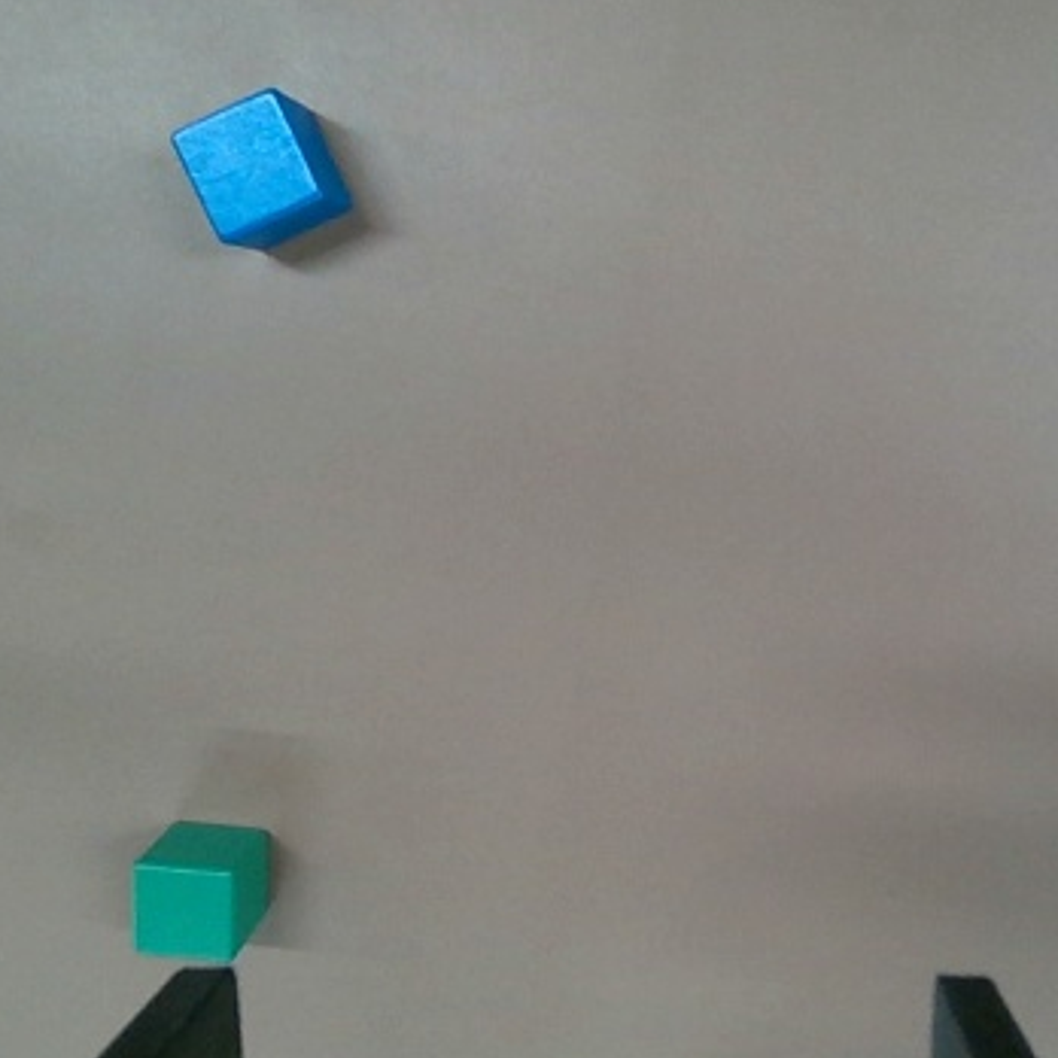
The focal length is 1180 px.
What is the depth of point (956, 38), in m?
0.53
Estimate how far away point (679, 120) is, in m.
0.53
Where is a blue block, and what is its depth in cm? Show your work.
Pixel: (266, 177)
Opposite edges: (202, 200), (323, 142)
Apparent size = sqrt((323 - 202)**2 + (200 - 142)**2) = 134 px
True size ~ 5.7 cm
Distance from the camera = focal length * true size / apparent size = 1180 * 5.7 / 134 = 50.2 cm
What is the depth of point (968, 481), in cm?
57.1
